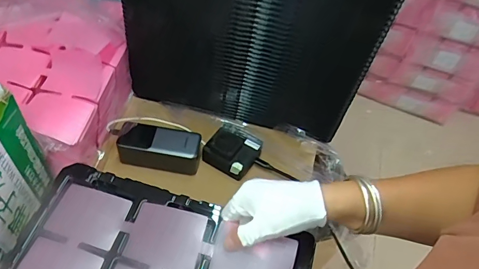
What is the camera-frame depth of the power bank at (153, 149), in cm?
62.8
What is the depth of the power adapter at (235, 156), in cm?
63.2
